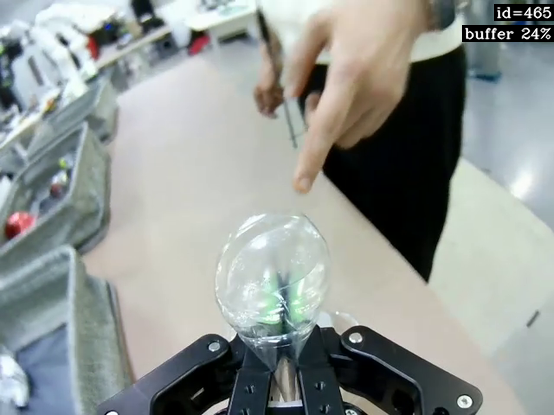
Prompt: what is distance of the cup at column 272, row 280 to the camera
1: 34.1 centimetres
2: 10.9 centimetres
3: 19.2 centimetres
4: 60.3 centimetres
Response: 2

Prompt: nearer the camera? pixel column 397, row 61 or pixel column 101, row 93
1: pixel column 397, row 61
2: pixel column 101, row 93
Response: 1

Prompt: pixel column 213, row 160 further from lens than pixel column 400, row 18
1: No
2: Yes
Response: 2

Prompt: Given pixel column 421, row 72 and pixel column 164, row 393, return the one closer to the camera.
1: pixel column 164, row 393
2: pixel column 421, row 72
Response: 1

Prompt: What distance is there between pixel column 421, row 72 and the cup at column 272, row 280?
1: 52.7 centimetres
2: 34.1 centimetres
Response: 2

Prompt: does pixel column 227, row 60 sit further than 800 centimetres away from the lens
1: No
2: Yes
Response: 1

